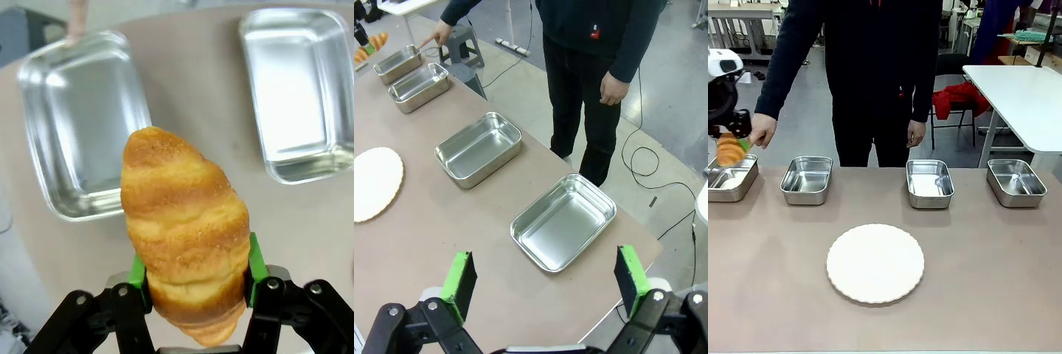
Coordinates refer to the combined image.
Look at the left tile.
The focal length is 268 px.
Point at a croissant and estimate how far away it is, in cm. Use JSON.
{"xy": [183, 229], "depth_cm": 11.2}
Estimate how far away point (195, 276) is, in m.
0.110
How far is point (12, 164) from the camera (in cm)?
31.5
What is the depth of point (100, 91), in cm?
29.7
